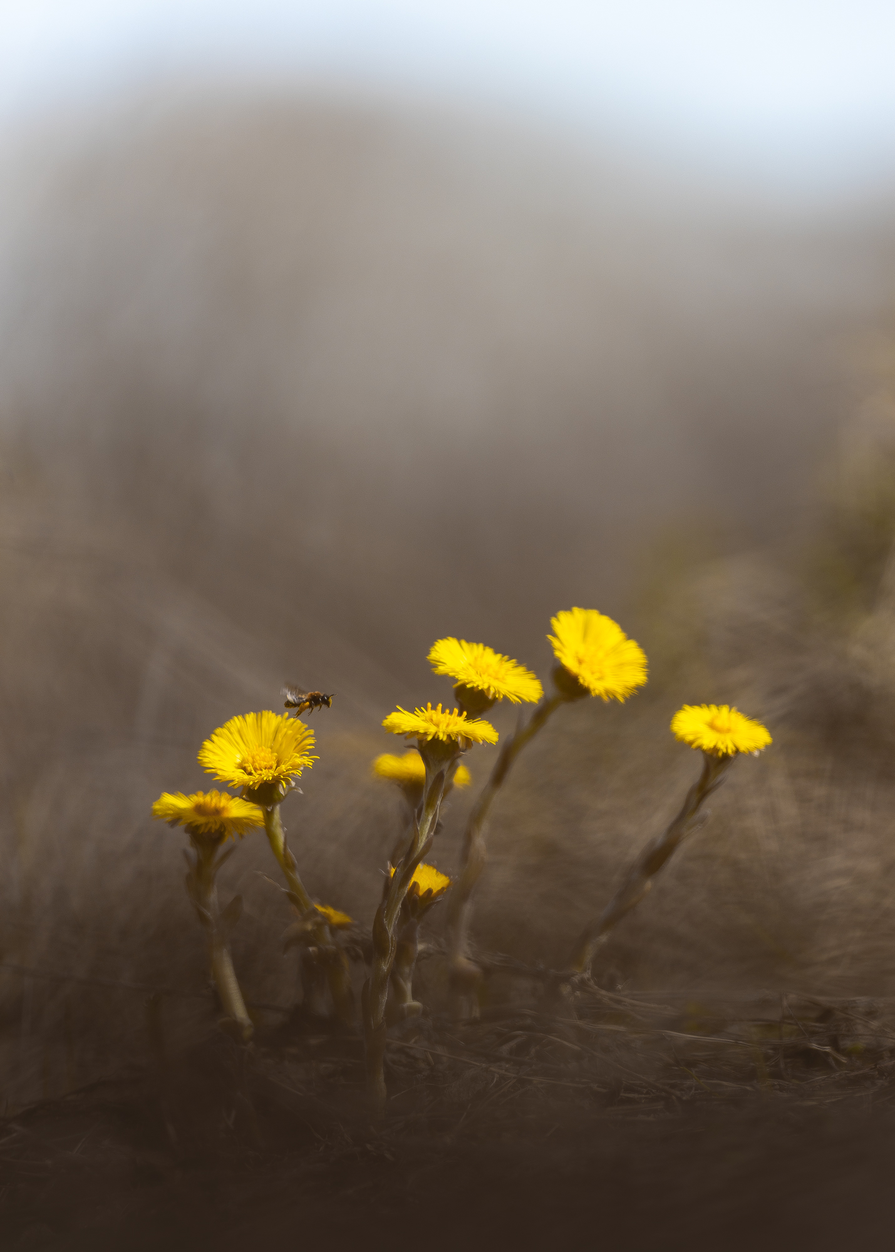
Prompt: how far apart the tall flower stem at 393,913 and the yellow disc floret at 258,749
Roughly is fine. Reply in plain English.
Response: Approximately 0.05 m.

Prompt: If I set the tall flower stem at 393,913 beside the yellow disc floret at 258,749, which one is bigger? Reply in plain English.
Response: The tall flower stem is bigger in reality.

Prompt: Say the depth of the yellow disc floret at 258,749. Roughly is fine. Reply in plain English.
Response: Its depth is about 0.18 m.

